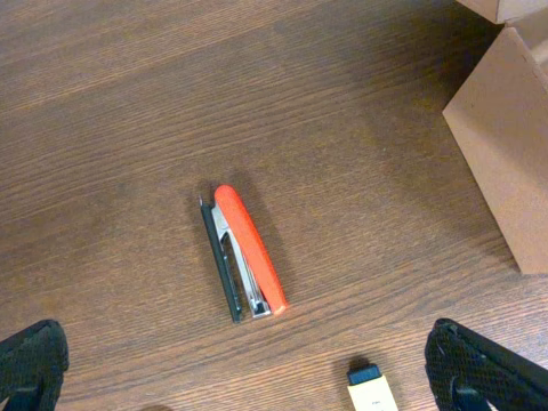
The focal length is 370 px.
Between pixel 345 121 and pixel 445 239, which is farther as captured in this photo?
pixel 345 121

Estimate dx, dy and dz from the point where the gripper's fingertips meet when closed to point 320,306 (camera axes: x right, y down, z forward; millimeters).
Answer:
(41, 41, 183)

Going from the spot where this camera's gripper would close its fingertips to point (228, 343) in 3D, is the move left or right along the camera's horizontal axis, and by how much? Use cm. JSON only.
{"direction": "left", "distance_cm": 2.7}

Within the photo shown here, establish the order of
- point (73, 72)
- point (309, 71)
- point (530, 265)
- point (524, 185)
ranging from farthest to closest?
point (73, 72), point (309, 71), point (530, 265), point (524, 185)

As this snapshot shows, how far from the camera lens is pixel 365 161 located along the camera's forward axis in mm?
300

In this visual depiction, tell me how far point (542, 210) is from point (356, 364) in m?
0.154

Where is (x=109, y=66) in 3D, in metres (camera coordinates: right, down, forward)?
(-0.158, -0.133, 0.344)

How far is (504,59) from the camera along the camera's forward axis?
0.704ft

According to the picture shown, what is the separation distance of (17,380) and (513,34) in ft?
0.837

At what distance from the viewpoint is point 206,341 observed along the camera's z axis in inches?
10.99

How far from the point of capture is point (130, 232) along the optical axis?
304 millimetres

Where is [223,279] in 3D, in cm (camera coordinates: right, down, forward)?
(-3.8, 5.5, 27.7)

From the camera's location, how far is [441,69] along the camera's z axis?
31.2cm

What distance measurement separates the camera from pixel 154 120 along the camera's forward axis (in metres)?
0.326

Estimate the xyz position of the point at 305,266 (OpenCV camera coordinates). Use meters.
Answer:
(0.023, 0.047, 0.285)

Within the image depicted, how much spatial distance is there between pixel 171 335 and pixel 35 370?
0.214 meters

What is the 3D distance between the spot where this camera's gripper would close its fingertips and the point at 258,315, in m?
0.178

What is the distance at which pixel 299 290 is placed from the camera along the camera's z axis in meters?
0.282

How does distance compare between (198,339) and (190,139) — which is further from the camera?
(190,139)

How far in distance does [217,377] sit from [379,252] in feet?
0.500

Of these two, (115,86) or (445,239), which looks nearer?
(445,239)

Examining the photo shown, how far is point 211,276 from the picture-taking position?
0.290 meters

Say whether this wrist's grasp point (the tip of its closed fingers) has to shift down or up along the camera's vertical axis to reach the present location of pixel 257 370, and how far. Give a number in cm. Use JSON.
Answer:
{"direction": "down", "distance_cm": 8.7}

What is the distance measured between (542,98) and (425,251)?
124mm

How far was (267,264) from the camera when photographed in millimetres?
266

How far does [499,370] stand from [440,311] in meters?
0.216

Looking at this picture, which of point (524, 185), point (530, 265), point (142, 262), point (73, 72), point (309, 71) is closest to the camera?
point (524, 185)
